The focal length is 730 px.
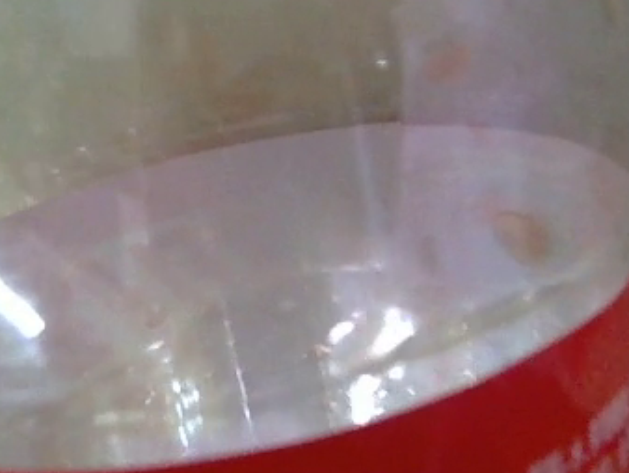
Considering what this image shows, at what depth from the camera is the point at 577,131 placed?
8.3 centimetres

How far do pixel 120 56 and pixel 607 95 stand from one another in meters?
0.06

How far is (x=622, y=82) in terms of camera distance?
81mm

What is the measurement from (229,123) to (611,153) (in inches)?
1.80

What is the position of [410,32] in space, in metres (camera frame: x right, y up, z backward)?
(0.011, 0.024, -0.083)

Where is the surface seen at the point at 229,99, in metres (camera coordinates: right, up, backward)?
(-0.010, 0.017, -0.089)

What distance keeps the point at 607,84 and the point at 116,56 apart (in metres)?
0.06

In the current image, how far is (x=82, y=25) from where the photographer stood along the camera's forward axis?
0.292 feet

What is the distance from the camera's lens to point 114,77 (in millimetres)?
90

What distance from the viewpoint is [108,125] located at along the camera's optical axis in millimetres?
93

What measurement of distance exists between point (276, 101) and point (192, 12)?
0.01 m

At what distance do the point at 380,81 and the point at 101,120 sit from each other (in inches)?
1.43

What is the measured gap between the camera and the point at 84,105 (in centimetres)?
9.2

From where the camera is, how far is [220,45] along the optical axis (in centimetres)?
8.7

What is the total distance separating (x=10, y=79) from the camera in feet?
0.31

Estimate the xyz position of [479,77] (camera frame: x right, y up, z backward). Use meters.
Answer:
(0.019, 0.019, -0.083)

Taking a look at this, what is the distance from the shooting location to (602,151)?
8.3cm
